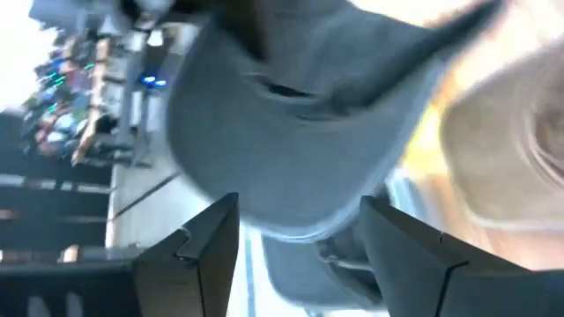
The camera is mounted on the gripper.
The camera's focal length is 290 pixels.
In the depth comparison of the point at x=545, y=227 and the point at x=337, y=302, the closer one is the point at x=545, y=227.
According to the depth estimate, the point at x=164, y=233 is 124.8 inches from the camera.
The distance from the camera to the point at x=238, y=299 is 79.9 inches.
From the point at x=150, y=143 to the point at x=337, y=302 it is 150.5 inches.
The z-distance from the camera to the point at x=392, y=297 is 3.3 inches.
